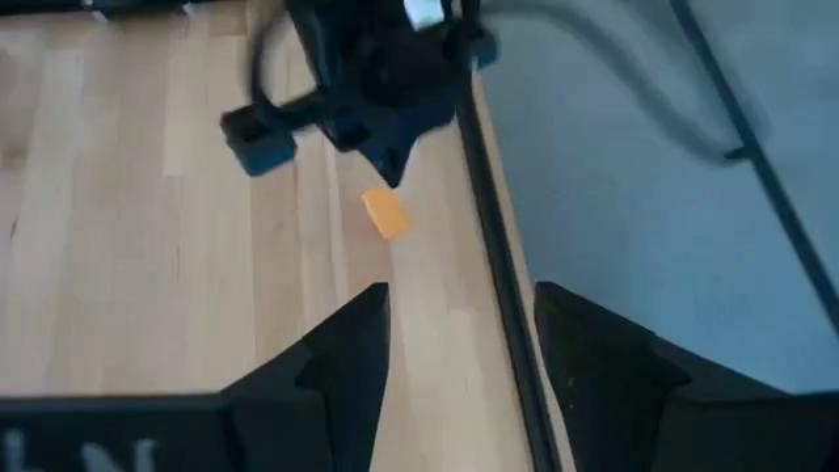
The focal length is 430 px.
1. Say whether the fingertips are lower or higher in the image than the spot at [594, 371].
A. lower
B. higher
B. higher
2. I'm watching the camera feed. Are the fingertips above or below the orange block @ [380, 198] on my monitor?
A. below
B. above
A. below
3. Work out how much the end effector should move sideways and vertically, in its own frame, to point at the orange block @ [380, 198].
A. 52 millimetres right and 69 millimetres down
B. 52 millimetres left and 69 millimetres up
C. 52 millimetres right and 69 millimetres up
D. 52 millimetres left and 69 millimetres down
D. 52 millimetres left and 69 millimetres down
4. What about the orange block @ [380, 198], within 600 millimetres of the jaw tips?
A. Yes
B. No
A. Yes
